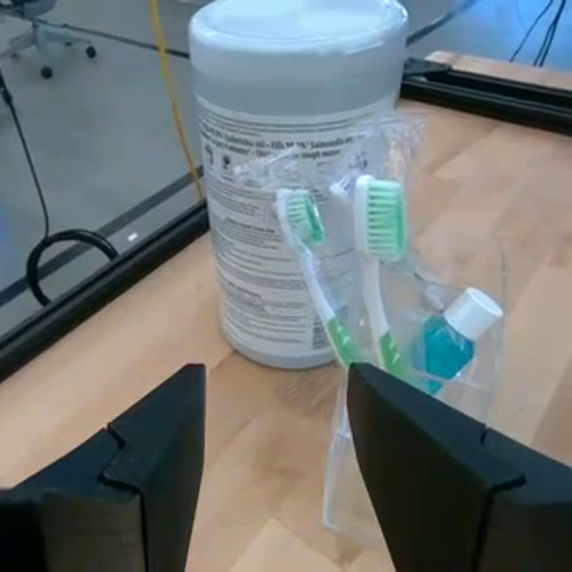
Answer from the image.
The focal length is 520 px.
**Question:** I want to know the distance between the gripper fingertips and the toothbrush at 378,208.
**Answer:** 12.9 centimetres.

